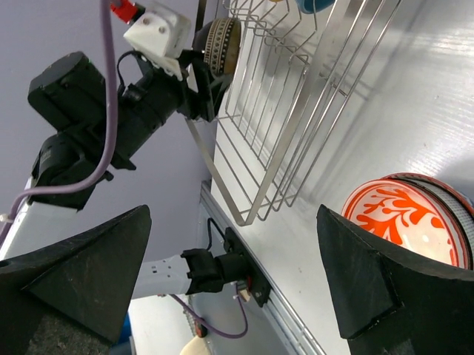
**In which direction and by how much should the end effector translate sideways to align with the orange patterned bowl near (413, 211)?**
6.2 inches right

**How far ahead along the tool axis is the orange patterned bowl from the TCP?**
~2.5 inches

